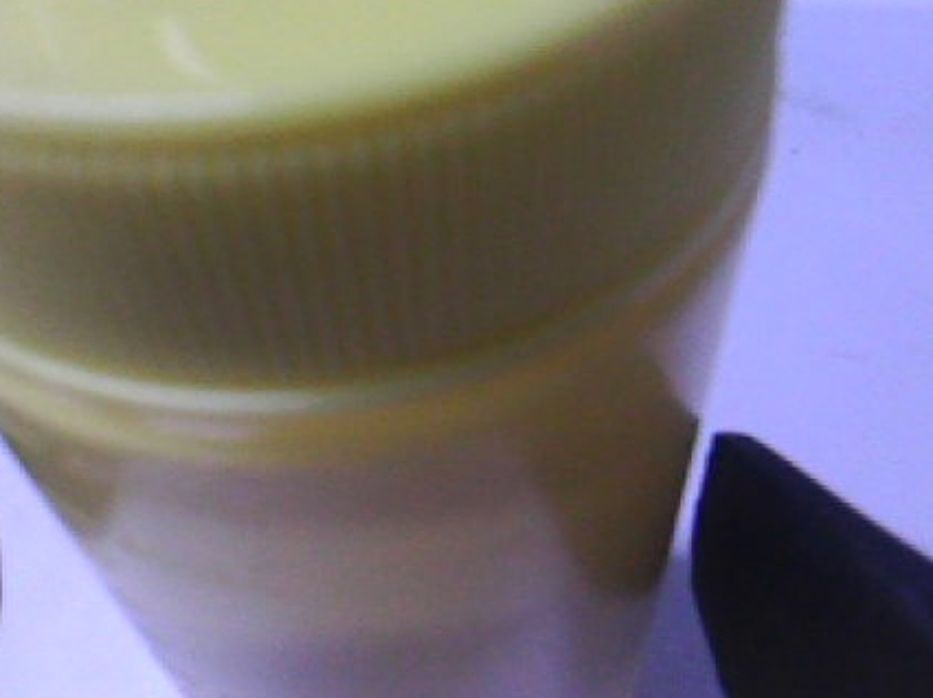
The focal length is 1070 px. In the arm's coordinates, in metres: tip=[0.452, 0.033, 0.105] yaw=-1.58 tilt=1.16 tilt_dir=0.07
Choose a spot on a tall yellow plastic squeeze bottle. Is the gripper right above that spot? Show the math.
Tall yellow plastic squeeze bottle: pixel (288, 86)
Going straight down, the gripper lands at: (368, 519)
Offset right in the picture ≈ 0.007 m (as if seen from straight overhead; perspective puts the point's pixel left of the landing spot)
Offset up in the picture ≈ -0.001 m
Picture right, in the arm's axes = (cos(yaw), sin(yaw)) = (cos(-1.58), sin(-1.58)) = (-0.009, -1.000)
Picture up, in the arm's axes = (-sin(yaw), cos(yaw)) = (1.000, -0.009)
Move = offset right × picture right + offset up × picture up = 0.007 × (-0.009, -1.000) + (-0.001) × (1.000, -0.009) = (-0.001, -0.007) m
Target = tip + move = (0.452, 0.033) + (-0.001, -0.007) = (0.451, 0.026) m
Length of the move = √((-0.001)² + (-0.007)²) = 0.007 m
Lined up (within 0.02 m)? 0.007 < 0.02, so yes
